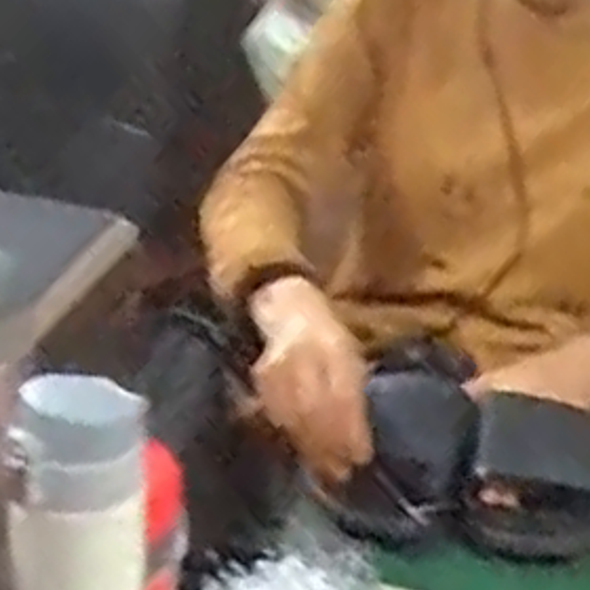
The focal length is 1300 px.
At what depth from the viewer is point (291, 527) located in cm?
80.9

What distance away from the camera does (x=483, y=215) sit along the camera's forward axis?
43.84 inches

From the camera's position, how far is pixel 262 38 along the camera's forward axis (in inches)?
104.68

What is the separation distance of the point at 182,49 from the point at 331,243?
39.5 cm

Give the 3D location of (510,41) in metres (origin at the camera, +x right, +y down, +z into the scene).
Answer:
(0.173, -0.203, 1.070)

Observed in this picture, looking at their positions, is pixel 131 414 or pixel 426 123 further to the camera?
pixel 426 123

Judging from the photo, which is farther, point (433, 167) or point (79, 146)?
point (79, 146)

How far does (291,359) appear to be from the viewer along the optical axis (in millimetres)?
852

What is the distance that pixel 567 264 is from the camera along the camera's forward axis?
44.04 inches

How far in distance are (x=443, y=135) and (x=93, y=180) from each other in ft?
1.97

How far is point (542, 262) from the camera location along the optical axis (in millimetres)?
1105

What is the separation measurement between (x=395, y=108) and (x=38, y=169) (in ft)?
1.95

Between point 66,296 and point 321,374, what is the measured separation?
0.23m

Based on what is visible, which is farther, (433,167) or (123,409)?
(433,167)

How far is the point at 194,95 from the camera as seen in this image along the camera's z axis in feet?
5.11

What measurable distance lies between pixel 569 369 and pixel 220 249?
0.936 ft

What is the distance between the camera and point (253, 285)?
100.2 centimetres

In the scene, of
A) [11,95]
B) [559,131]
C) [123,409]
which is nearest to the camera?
[123,409]

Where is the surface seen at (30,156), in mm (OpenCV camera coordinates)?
(-321, -167, 1578)

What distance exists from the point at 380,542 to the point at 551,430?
0.16m

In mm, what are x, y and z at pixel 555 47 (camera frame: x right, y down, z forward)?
(210, -199, 1079)

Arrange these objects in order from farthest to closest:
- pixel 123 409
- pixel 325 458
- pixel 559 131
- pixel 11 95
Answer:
pixel 11 95 → pixel 559 131 → pixel 325 458 → pixel 123 409

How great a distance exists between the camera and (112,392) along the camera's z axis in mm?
594
